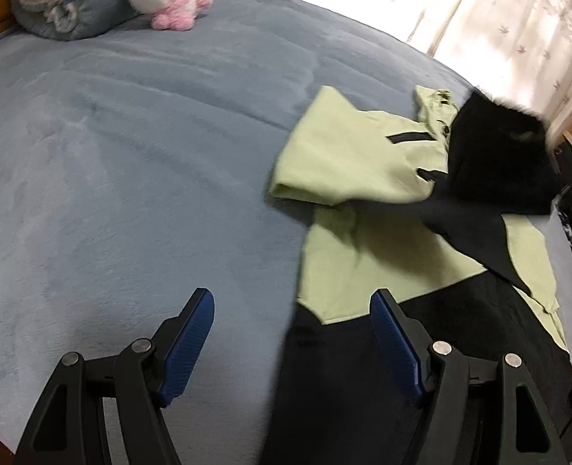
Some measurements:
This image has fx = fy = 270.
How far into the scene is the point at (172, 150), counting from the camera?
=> 22.4 centimetres
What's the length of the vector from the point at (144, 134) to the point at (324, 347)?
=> 24.6 centimetres
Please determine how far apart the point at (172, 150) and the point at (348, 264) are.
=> 18.4 centimetres
